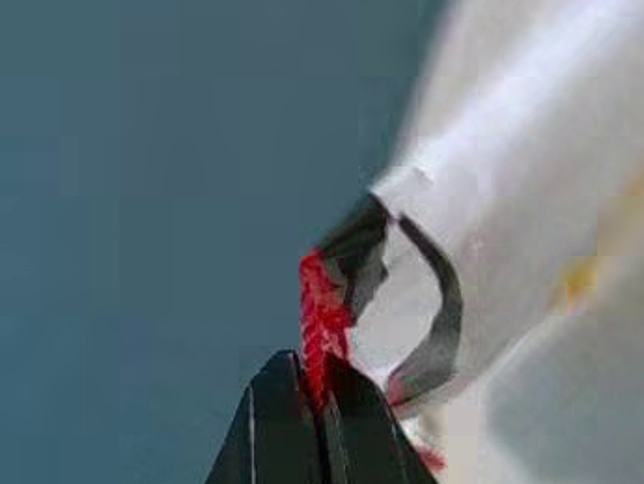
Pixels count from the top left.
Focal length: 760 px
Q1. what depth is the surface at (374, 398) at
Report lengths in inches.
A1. Relative to the camera, the surface at (374, 398) sits at a depth of 3.6 inches.

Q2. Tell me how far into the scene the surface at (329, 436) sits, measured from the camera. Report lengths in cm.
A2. The distance between the lens and the surface at (329, 436) is 8.4 centimetres.

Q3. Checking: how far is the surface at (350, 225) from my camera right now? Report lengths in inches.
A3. From the lens, the surface at (350, 225) is about 4.3 inches away.

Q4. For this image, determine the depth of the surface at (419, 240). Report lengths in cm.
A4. In this image, the depth of the surface at (419, 240) is roughly 11.0 centimetres.

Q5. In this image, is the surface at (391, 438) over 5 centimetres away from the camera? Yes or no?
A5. yes

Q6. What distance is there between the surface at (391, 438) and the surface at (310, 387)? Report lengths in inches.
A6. Measured point to point, the surface at (391, 438) and the surface at (310, 387) are 0.5 inches apart.

